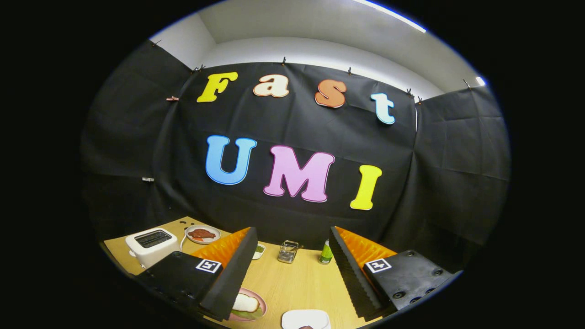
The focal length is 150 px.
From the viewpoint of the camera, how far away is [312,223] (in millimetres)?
783

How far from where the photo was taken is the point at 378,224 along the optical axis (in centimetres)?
78.6

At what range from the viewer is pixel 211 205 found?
0.79m

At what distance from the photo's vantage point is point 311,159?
0.79 metres

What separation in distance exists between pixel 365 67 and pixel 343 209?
1.28 meters

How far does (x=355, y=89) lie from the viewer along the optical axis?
2.622 feet

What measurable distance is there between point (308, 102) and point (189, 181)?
93.8 cm

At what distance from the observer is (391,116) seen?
80.8cm

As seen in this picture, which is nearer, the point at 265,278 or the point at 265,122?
the point at 265,278

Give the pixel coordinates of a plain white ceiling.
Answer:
[320,41]

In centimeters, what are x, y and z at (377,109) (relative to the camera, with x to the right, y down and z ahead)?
(53.0, -46.1, 80.8)

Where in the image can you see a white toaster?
(151,247)

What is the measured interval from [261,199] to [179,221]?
573mm

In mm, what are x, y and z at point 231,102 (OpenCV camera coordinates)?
(-416, -496, 799)

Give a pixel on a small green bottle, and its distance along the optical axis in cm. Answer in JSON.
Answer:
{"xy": [326, 252], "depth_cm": 56.3}

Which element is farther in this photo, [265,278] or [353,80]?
[353,80]

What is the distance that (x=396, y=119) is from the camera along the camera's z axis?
802 millimetres

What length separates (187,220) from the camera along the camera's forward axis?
0.71m

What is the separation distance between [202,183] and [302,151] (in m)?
0.64
